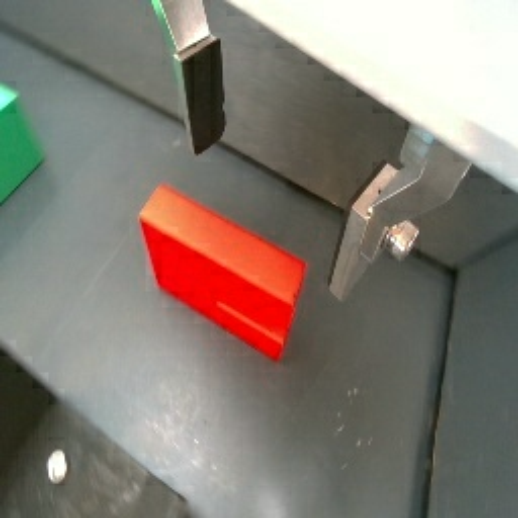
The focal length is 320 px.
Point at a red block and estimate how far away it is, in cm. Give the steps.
Position in the image: (237, 280)
Endpoints: (144, 230), (293, 313)
Apparent size = sqrt((293 - 144)^2 + (313 - 230)^2) = 171 px
True size ≈ 9.9 cm
Depth = focal length * true size / apparent size = 320 * 9.9 / 171 = 18.5 cm
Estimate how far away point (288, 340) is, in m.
0.229
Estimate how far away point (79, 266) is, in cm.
24.6
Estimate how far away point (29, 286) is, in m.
0.236
